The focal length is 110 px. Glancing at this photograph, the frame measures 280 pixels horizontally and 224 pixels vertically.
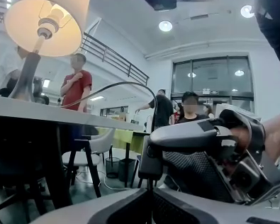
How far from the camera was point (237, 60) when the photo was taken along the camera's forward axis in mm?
3497

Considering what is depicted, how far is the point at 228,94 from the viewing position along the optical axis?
11.217 feet

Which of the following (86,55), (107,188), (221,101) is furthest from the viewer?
(221,101)

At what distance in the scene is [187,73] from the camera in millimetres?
4702

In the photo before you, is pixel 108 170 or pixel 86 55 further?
pixel 86 55

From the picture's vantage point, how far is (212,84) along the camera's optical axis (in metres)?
3.93

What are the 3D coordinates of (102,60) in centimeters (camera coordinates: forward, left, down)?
(362.8, 128.8, -180.5)

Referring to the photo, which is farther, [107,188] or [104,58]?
[104,58]

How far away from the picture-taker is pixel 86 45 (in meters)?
3.22

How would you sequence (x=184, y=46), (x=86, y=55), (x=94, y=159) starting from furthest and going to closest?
(x=184, y=46), (x=86, y=55), (x=94, y=159)

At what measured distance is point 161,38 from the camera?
4770 millimetres

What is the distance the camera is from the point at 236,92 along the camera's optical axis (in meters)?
3.27

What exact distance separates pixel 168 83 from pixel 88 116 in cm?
506.4

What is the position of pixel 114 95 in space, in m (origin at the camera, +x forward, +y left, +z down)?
(5.223, 1.220, -0.816)

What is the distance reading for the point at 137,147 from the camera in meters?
1.80

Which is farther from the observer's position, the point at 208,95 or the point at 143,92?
the point at 143,92

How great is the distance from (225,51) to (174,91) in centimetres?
280.6

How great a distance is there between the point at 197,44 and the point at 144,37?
243.0cm

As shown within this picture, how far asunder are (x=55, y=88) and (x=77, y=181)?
170.47 inches

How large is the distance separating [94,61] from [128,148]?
9.708ft

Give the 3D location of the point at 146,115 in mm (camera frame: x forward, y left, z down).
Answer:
(5051, -296, 144)

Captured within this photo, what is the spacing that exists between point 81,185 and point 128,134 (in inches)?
34.34

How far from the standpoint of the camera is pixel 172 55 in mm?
4828
